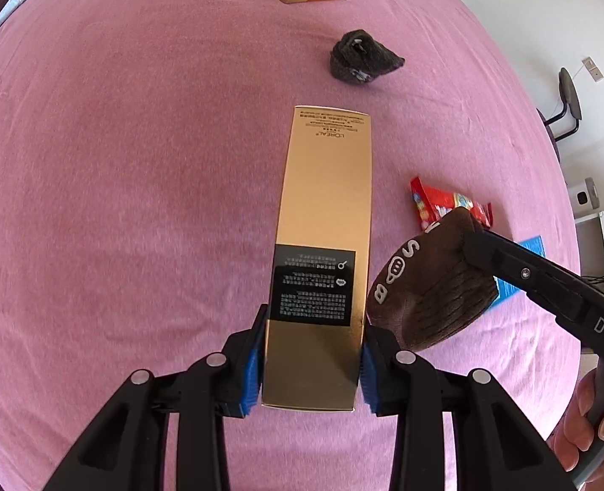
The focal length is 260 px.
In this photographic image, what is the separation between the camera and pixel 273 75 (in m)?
0.197

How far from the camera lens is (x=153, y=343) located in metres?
0.138

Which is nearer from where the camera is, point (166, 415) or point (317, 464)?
point (166, 415)

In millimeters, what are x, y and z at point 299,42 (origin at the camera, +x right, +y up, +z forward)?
(-4, 216, 215)

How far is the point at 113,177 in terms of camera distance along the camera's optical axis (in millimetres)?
148

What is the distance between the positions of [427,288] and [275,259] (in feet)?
0.281

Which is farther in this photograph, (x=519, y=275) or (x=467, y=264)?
(x=467, y=264)

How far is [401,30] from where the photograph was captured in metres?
0.284

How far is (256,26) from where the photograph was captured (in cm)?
20.6

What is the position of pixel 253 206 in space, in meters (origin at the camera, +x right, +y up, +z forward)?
(-0.033, 0.026, 0.172)

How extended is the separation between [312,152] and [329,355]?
76mm

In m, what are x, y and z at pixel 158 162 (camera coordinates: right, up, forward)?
(-0.103, 0.059, 0.159)

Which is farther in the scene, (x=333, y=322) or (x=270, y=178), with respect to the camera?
(x=270, y=178)

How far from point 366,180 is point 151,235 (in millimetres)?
136

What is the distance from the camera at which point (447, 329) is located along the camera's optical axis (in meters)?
0.118

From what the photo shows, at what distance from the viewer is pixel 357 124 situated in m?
0.099

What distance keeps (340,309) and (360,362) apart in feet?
0.072

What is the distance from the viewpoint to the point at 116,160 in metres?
0.150

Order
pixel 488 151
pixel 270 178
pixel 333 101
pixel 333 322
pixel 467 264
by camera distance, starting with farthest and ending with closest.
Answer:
pixel 488 151
pixel 333 101
pixel 270 178
pixel 467 264
pixel 333 322

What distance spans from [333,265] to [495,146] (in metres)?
0.366

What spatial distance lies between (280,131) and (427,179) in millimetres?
143

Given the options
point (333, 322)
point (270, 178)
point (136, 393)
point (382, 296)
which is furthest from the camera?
point (270, 178)

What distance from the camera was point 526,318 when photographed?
0.788ft
